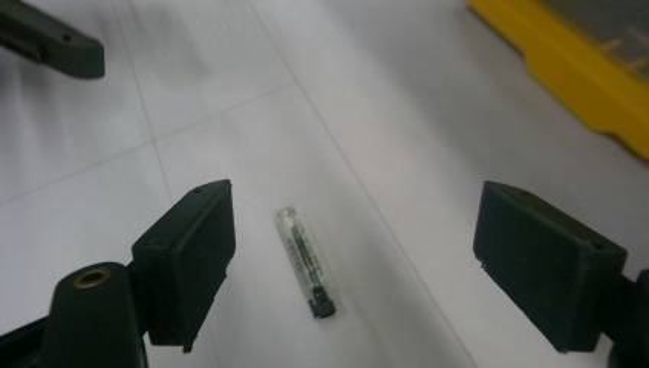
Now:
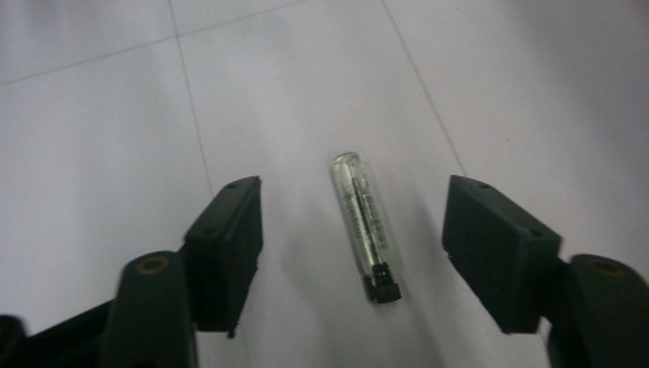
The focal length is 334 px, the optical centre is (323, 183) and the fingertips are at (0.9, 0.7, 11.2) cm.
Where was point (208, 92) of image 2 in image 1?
[180, 179]
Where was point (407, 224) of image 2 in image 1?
[340, 258]
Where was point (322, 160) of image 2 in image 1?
[268, 217]
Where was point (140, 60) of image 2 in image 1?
[126, 162]
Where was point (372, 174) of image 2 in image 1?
[308, 222]
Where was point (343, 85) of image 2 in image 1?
[280, 159]
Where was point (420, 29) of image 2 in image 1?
[334, 110]
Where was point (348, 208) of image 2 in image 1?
[290, 248]
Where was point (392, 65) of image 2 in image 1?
[316, 138]
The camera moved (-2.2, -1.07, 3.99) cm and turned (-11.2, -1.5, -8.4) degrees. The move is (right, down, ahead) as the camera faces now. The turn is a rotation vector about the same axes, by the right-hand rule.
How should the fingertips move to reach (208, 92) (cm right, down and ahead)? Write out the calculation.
In image 1: (180, 179)
Lens distortion: small
With the camera's turn undone = (180, 179) rotated by (11.2, 1.5, 8.4) degrees = (193, 92)
Parallax in x = 193 - 208 = -15 px
Pixels from centre = 193 - 323 = -130 px
Depth = (focal length × move right - pixels from centre × move ahead) / parallax = (334 × (-2.2) - (-130) × 3.99) / (-15) = (-734.8 - (-518.7)) / (-15) = -216.1 / (-15) = 14.4 cm
Right of the camera = (x - centre x) × depth / focal length = (208 - 323) × 14.4 / 334 = -5.0 cm
Down from the camera = (y - centre y) × depth / focal length = (92 - 183) × 14.4 / 334 = -3.9 cm
Offset = (right, down, depth) - fingertips = (-5.0, -3.9, 14.4) - (0.9, 0.7, 11.2) = (-5.9, -4.6, 3.2) cm
Between the fingers? no
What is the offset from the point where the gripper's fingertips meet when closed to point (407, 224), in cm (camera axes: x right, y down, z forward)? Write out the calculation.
In image 1: (340, 258)
Lens distortion: small
With the camera's turn undone = (340, 258) rotated by (11.2, 1.5, 8.4) degrees = (342, 194)
Parallax in x = 342 - 407 = -65 px
Pixels from centre = 342 - 323 = 19 px
Depth = (focal length × move right - pixels from centre × move ahead) / parallax = (334 × (-2.2) - 19 × 3.99) / (-65) = (-734.8 - 75.81) / (-65) = -810.61 / (-65) = 12.5 cm
Right of the camera = (x - centre x) × depth / focal length = (407 - 323) × 12.5 / 334 = 3.1 cm
Down from the camera = (y - centre y) × depth / focal length = (224 - 183) × 12.5 / 334 = 1.5 cm
Offset = (right, down, depth) - fingertips = (3.1, 1.5, 12.5) - (0.9, 0.7, 11.2) = (2.2, 0.8, 1.3) cm
Between the fingers? maybe
